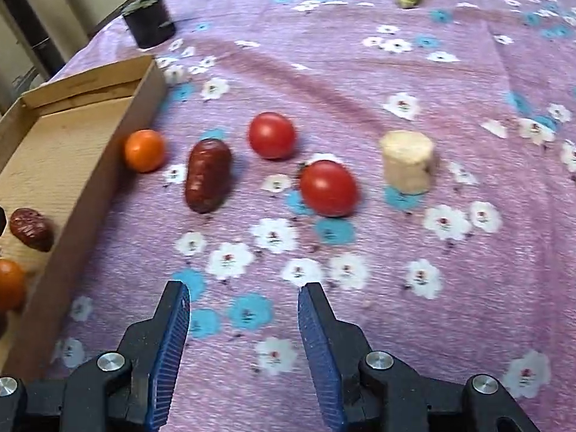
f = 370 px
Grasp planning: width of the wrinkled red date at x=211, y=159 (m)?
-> 0.027 m.
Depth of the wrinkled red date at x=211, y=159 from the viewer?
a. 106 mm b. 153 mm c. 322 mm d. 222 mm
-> d
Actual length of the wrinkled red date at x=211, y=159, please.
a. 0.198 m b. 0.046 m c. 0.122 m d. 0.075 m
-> b
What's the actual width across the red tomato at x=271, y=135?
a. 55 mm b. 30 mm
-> b
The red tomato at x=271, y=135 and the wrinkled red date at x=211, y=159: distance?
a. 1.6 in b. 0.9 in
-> a
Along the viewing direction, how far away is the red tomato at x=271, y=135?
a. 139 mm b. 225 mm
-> b
